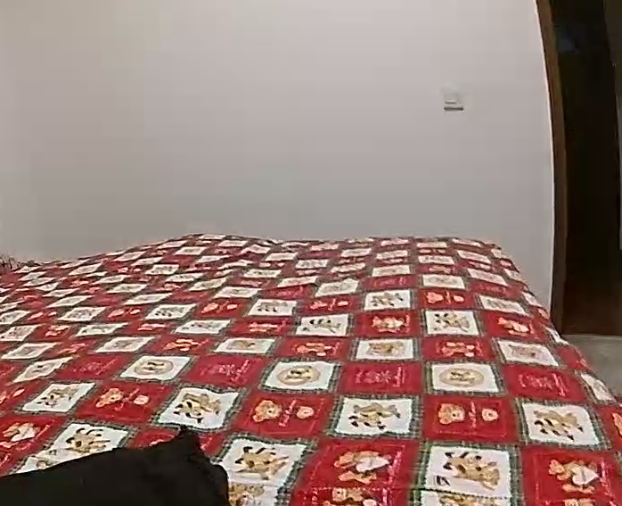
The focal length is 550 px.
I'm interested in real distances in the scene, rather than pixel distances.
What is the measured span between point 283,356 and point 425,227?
1772 mm

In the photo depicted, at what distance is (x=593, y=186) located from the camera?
3684mm

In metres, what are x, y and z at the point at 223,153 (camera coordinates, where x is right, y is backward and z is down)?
(-0.368, -2.365, -0.440)

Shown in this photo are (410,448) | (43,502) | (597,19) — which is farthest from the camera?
(597,19)

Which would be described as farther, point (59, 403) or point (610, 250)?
point (610, 250)

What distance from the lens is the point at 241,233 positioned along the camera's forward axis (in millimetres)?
2402

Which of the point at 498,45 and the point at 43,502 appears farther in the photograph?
the point at 498,45

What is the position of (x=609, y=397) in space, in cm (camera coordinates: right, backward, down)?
(35.5, -55.5, 14.2)

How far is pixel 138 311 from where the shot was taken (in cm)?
101.4

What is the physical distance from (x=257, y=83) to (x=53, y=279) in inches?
51.44

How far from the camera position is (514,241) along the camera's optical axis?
2368mm

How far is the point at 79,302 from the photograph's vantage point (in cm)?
109.8

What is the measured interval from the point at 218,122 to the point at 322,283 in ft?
4.843

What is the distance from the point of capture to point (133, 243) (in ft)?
8.001

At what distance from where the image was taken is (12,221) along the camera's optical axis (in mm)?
2253

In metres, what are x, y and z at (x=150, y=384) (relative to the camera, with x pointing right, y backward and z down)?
(-0.198, -0.640, 0.159)

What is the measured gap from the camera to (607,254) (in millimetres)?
3757

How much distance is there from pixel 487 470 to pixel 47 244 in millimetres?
2465

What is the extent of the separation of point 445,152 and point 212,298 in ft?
5.268

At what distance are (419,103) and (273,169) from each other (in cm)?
70.2

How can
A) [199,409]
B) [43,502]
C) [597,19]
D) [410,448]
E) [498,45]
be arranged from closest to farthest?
[43,502], [410,448], [199,409], [498,45], [597,19]

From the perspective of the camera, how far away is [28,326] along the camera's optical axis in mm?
972
